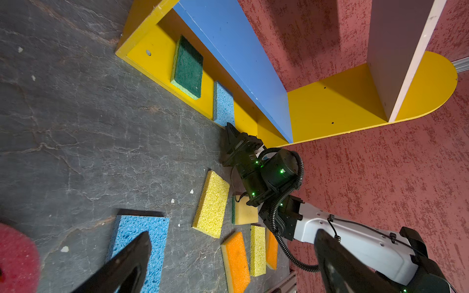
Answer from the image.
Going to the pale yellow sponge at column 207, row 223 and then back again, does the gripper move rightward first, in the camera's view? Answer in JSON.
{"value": "no"}
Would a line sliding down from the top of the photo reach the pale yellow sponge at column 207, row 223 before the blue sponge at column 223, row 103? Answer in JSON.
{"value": "no"}
